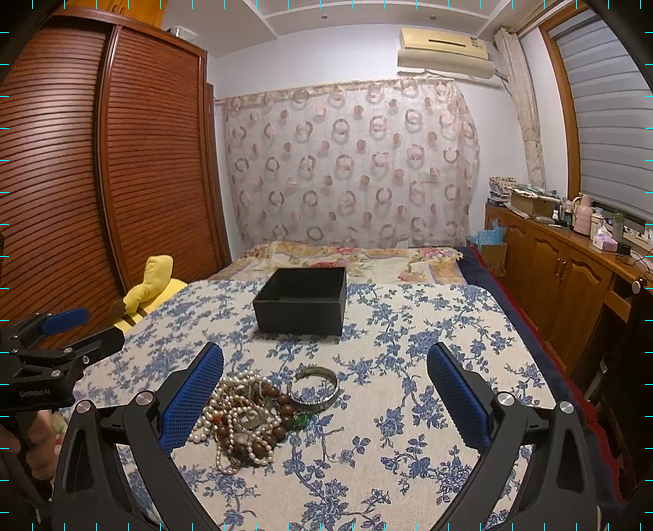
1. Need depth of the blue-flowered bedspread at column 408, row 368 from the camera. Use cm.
Roughly 28.1 centimeters.
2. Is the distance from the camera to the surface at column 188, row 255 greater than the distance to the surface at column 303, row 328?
yes
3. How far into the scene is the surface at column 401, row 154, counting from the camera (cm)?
188.9 centimeters or so.
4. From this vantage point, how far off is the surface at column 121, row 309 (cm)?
It's 53.0 centimeters away.
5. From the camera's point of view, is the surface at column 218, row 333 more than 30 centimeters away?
yes
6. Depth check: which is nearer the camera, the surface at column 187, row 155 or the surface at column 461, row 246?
The closer one is the surface at column 187, row 155.
